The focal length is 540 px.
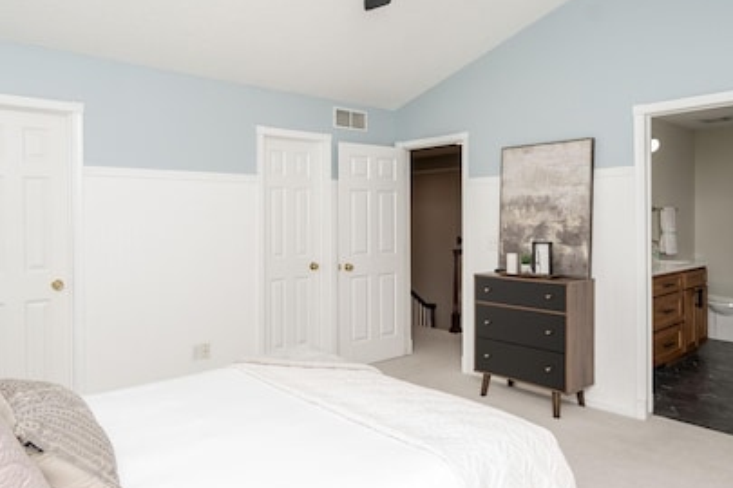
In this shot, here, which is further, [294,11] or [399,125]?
[399,125]

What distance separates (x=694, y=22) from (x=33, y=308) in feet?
15.1

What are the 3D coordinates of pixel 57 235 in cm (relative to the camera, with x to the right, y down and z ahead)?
(-204, -6, 358)

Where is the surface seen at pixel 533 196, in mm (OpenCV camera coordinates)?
(1310, -387, 4283)

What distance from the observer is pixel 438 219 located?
732 cm

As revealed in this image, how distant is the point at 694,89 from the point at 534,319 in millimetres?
1816

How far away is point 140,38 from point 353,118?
207 centimetres

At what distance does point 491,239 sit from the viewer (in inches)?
183

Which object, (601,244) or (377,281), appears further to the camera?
(377,281)

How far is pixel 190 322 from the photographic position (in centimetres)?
409

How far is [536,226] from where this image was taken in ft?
14.0

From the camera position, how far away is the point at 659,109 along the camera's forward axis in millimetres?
3608

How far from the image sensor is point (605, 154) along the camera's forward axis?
3897 millimetres

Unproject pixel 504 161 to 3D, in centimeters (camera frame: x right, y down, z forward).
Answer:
(113, -69, 447)

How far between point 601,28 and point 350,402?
3.27 meters

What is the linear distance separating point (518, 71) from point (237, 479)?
3.84m

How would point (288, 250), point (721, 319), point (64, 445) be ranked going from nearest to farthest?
point (64, 445), point (288, 250), point (721, 319)

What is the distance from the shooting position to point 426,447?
175 cm

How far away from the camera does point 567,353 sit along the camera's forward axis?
371 cm

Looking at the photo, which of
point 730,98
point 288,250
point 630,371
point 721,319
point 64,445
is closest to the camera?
point 64,445

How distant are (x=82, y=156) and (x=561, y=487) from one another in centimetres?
332

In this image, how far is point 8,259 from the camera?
3.42 metres
